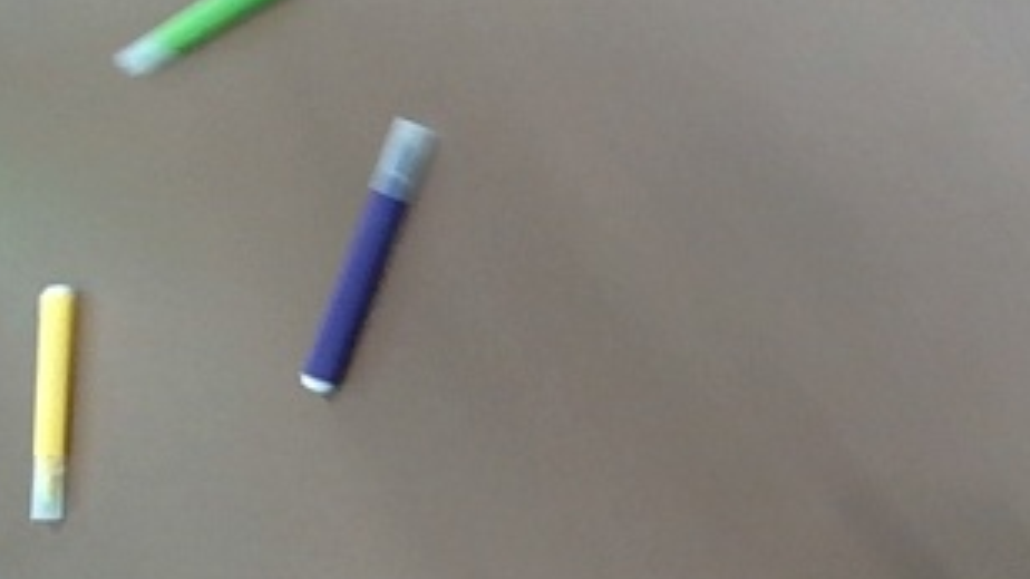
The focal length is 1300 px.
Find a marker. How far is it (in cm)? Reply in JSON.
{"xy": [402, 158], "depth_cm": 59.1}
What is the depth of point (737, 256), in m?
0.489
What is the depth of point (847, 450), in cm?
45.0
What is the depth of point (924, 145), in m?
0.453
